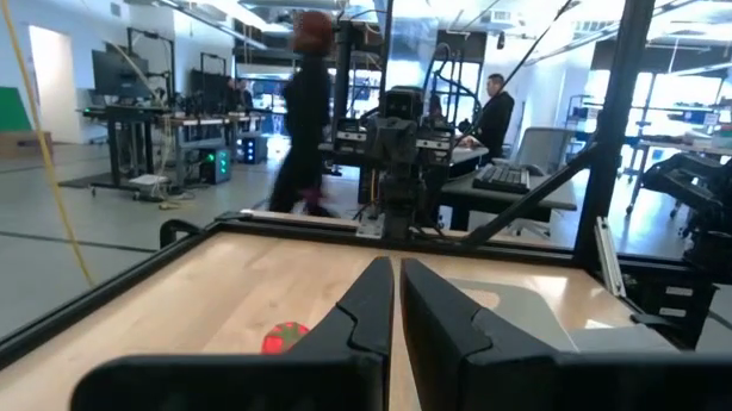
Along the optical axis, point <248, 47> lies beyond point <659, 235> by 67.5 in.
Comparing point <661, 313> and point <469, 216>, the smaller distance from the camera belongs to point <661, 313>.
Along the camera's viewing axis, point <31, 343> is 15.1 in out.
Measured from the camera, point <173, 223> is 28.2 in away.
